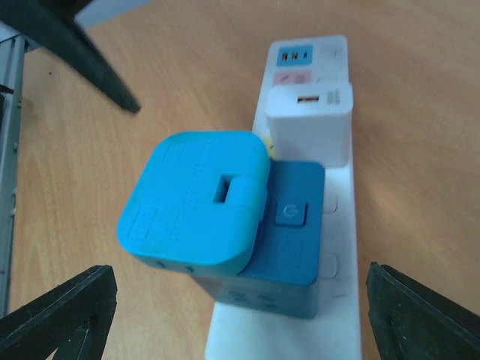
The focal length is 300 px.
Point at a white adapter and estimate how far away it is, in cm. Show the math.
Position in the image: (309, 115)
Opposite edges: (268, 124), (350, 124)
Size in pixels = 350 − 268 = 82 px
Physical size ≈ 4.8 cm
Depth = focal length × physical size ÷ size in pixels = 300 × 4.8 ÷ 82 = 17.6 cm
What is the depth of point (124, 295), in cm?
21.3
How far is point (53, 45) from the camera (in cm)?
11.5
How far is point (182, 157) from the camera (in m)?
0.135
